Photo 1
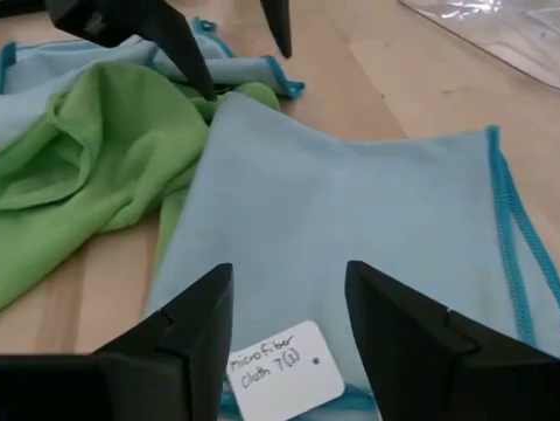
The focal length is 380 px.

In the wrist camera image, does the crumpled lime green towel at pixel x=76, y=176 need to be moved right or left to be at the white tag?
right
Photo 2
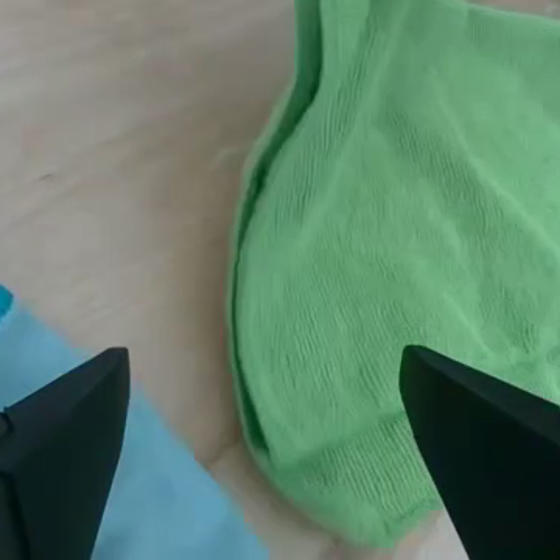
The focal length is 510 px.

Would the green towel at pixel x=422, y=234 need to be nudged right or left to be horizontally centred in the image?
left
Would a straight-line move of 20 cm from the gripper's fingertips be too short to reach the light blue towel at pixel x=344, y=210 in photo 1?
nope
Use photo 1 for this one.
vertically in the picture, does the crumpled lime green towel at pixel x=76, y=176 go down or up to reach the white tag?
down
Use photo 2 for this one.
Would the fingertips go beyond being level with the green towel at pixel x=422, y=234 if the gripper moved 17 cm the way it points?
yep
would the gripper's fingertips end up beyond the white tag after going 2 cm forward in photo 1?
nope
